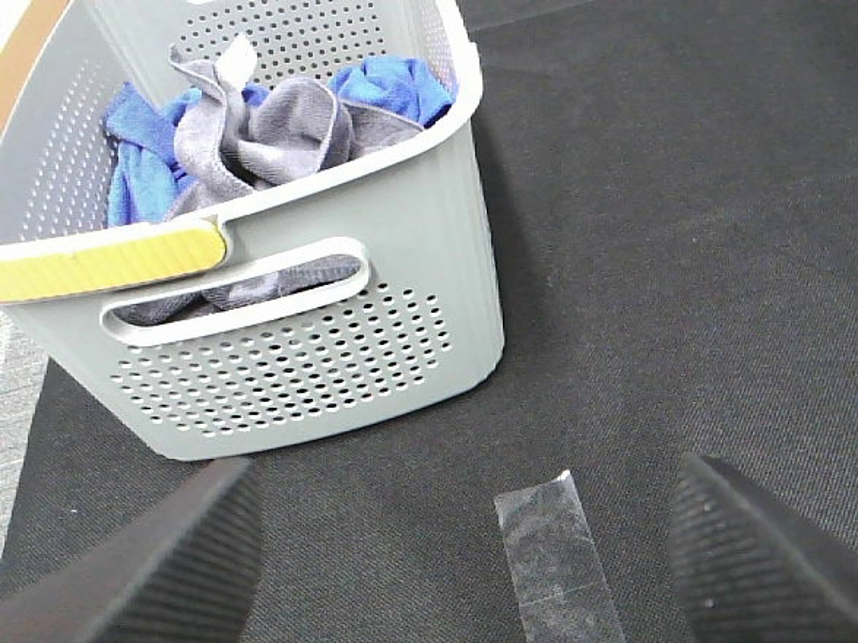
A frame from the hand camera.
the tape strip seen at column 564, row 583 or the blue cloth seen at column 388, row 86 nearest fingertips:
The tape strip.
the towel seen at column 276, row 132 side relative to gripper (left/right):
Left.
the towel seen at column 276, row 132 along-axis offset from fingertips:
40 cm.
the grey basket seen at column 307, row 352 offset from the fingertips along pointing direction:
23 cm.
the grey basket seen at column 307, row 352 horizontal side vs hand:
Left.
